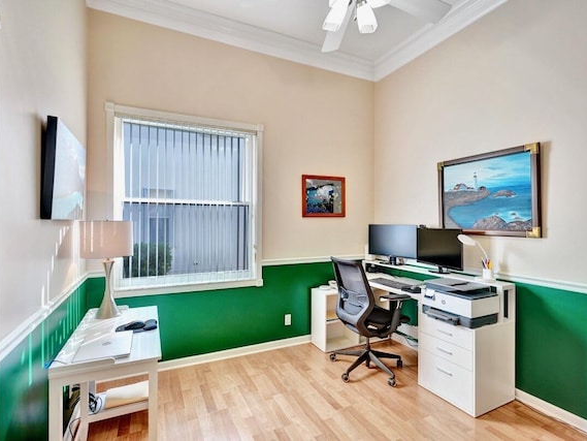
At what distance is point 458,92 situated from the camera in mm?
2841

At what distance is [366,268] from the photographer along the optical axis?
360 cm

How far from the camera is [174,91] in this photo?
110 inches

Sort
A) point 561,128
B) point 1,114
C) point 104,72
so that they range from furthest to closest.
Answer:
point 104,72 > point 561,128 > point 1,114

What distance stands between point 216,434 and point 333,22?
2916mm

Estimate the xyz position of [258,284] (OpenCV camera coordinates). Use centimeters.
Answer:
(-37, 67, 312)

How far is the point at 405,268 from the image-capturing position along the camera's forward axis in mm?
3215

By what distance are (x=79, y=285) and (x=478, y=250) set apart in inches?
129

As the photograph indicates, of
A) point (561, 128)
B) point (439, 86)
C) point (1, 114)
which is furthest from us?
point (439, 86)

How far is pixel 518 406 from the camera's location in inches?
89.0

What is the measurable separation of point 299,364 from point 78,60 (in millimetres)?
3101

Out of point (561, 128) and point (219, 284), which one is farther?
point (219, 284)

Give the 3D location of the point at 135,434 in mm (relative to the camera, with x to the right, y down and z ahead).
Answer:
(-1020, 1380, 1934)

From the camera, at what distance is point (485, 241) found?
2603 mm

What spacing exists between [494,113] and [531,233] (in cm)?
104

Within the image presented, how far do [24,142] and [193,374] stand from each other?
7.28ft

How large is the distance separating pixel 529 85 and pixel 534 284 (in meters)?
1.51

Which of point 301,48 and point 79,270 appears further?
point 301,48

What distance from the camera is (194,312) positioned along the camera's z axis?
9.35 feet

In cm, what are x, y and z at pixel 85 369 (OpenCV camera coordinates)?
(-96, 69, 138)

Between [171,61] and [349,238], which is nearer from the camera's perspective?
[171,61]

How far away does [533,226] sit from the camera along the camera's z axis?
2244 millimetres

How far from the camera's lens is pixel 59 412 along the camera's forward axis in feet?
4.40
